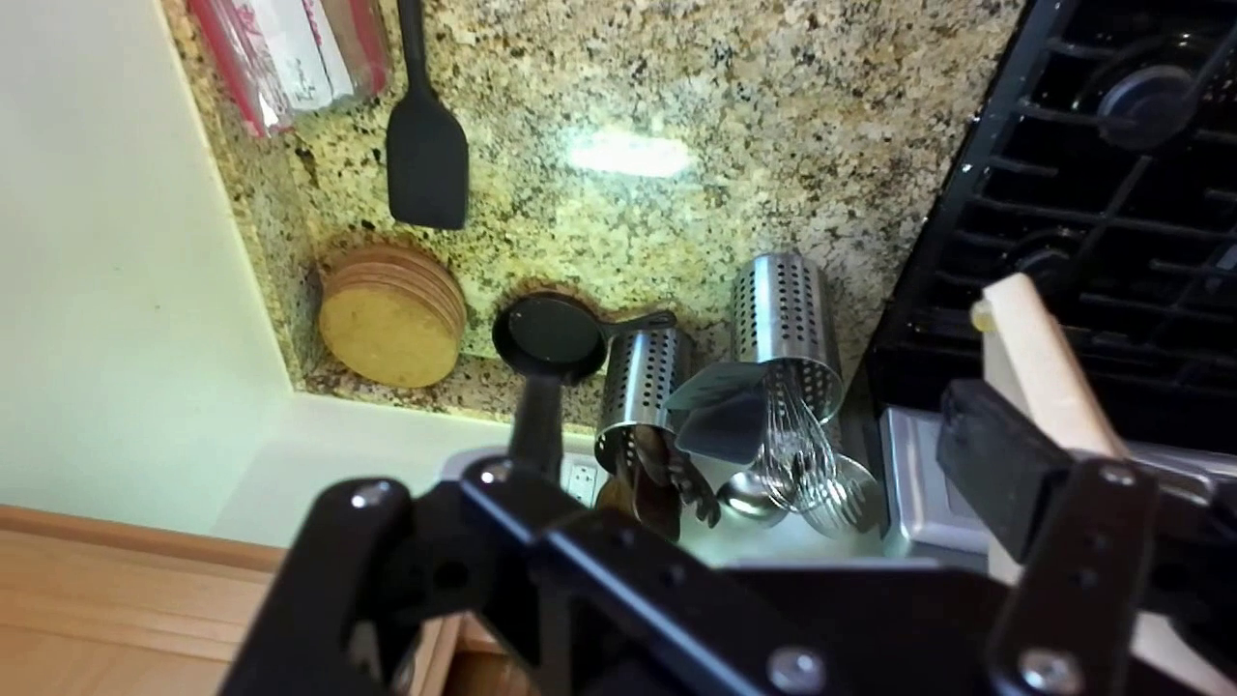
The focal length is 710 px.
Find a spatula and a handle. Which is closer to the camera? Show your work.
Spatula: at (427, 143), depth ≈ 79.4 cm
Handle: at (659, 320), depth ≈ 93.3 cm
Depths: 79.4 < 93.3
Closer to the camera: spatula
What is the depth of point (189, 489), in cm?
79.7
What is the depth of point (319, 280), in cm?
97.4
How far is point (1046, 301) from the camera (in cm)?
85.1
